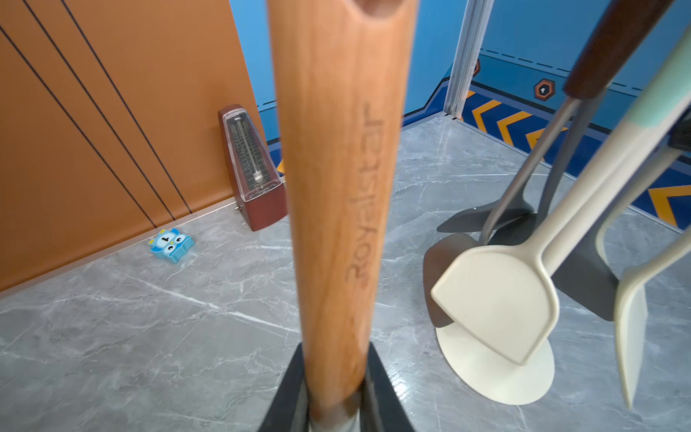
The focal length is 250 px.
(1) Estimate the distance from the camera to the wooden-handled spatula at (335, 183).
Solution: about 4.4 cm
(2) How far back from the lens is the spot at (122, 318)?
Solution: about 38.2 cm
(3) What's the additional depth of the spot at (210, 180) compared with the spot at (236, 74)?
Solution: about 8.4 cm
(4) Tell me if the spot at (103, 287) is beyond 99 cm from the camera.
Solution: nope
